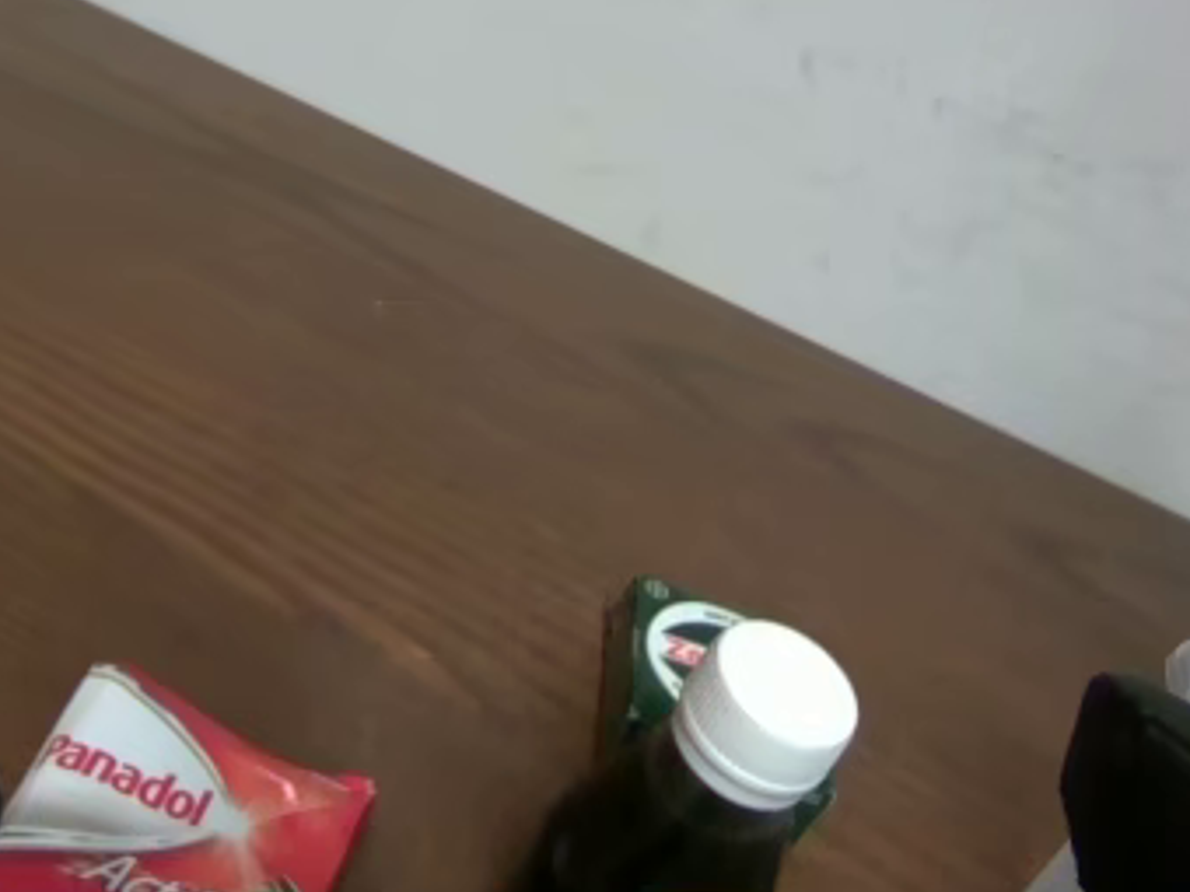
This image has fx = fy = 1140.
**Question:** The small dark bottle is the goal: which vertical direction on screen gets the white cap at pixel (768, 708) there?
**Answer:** down

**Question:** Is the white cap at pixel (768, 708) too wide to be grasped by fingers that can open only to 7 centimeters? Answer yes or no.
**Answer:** No

